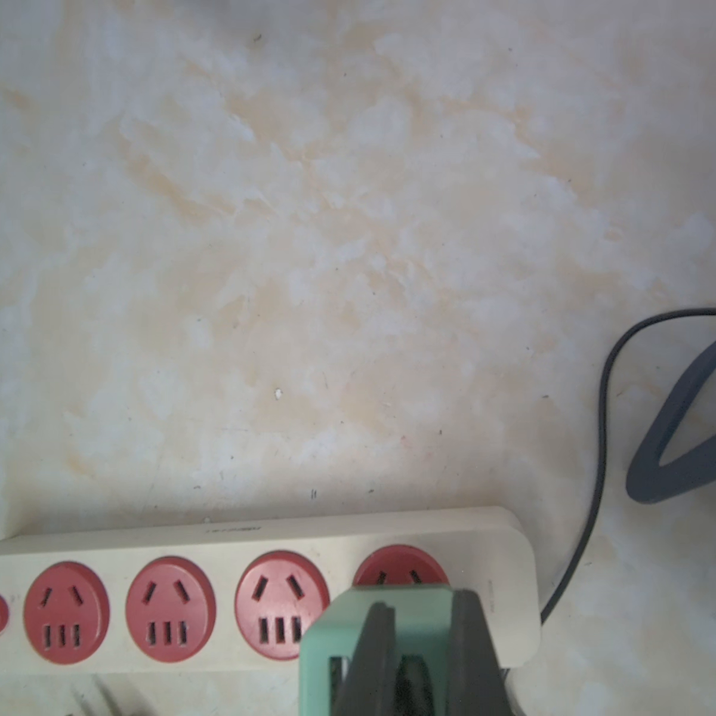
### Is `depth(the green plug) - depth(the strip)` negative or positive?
Negative

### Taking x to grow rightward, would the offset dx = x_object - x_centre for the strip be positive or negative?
Negative

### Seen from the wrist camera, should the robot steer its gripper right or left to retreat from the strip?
Right

